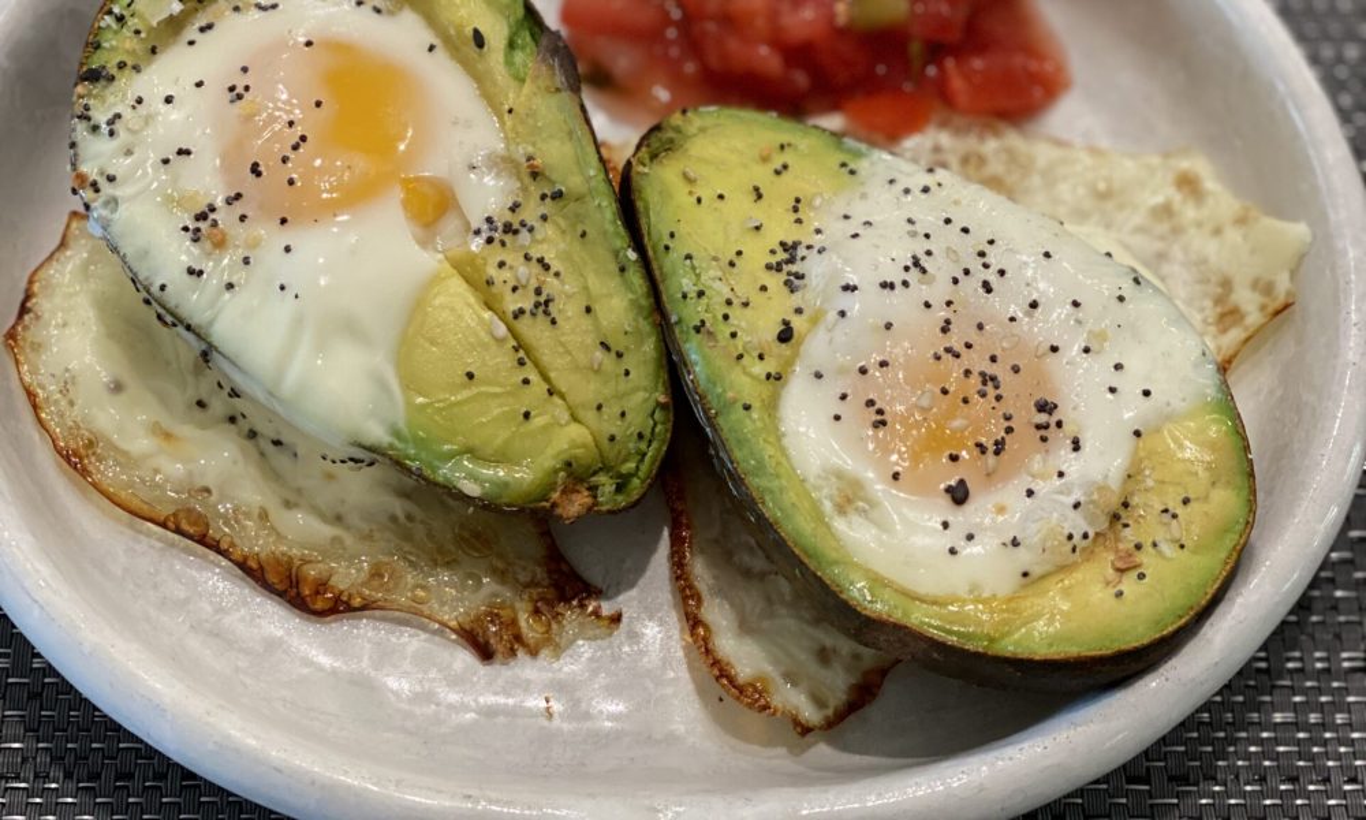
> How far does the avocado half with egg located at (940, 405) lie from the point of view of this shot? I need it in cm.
24.7 centimeters.
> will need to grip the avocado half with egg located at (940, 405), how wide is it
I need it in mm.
63 millimeters.
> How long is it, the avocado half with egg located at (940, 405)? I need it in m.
0.103 meters.
